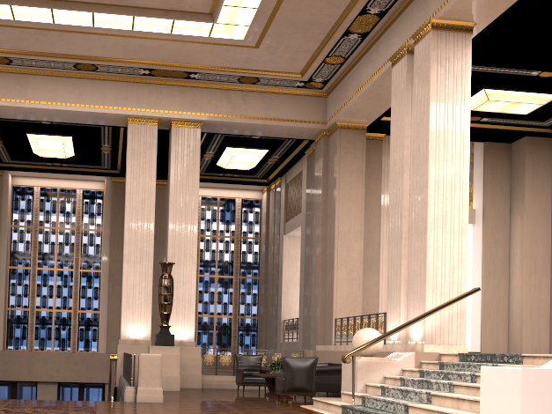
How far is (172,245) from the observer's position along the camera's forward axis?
18.3 metres

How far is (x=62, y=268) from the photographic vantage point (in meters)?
24.7

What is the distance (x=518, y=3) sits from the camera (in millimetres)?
12796

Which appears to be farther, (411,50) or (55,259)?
(55,259)

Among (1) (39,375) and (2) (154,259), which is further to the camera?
(2) (154,259)

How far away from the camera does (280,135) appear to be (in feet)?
65.7

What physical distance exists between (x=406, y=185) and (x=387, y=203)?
5.74m

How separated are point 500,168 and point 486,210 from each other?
1148 millimetres

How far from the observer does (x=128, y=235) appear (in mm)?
18101

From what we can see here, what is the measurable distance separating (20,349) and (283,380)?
1354cm

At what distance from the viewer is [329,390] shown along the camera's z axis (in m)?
14.7

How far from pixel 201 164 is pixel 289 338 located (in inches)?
232

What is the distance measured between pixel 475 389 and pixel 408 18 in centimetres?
764

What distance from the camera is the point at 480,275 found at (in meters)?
19.9

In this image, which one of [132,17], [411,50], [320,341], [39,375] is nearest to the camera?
[411,50]

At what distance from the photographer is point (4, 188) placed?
24.2m

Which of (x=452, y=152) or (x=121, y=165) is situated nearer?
(x=452, y=152)

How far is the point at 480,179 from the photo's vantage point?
20.3 meters

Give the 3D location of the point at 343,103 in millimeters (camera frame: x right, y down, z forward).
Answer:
(1499, -2280, 18140)

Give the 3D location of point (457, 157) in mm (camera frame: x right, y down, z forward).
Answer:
(2921, -772, 13094)

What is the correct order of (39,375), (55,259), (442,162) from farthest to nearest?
1. (55,259)
2. (39,375)
3. (442,162)

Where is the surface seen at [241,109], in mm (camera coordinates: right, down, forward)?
(-838, -2291, 19063)

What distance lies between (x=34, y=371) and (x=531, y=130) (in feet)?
50.9
